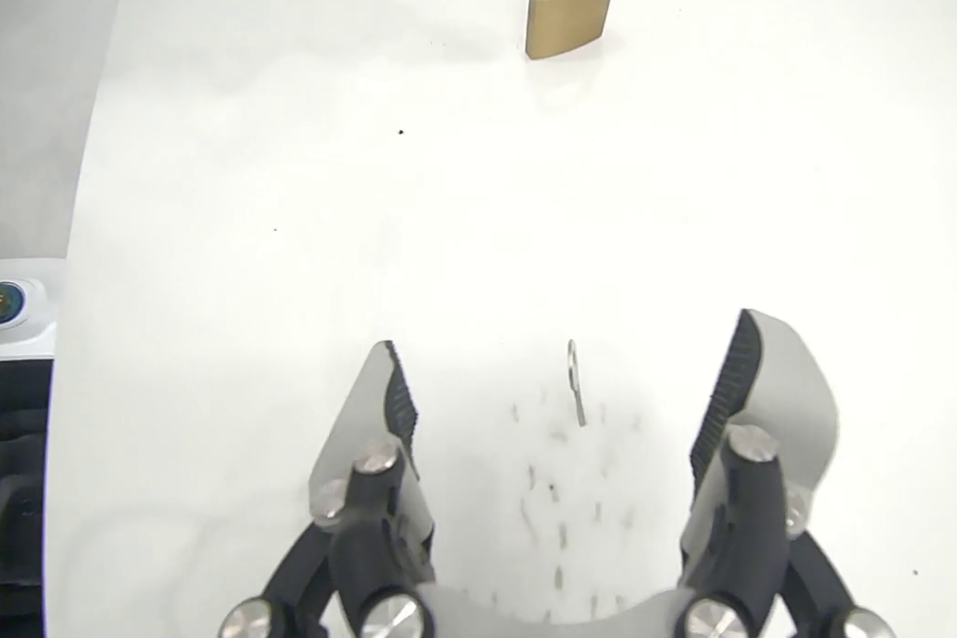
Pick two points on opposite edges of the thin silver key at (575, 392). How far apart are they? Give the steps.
Real span ~ 3.4 cm
Edges: (568, 340), (580, 425)
Span in pixels = sqrt((580 - 568)**2 + (425 - 340)**2) = 86 px
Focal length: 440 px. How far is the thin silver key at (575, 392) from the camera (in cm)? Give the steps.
Depth = focal length * real span / span in pixels = 440 * 3.4 / 86 = 17.4 cm
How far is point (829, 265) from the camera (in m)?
0.205
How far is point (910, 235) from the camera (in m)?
0.217
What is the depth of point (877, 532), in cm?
17.0
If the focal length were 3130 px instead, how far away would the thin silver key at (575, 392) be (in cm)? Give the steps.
Depth = focal length * real span / span in pixels = 3130 * 3.4 / 86 = 123.7 cm
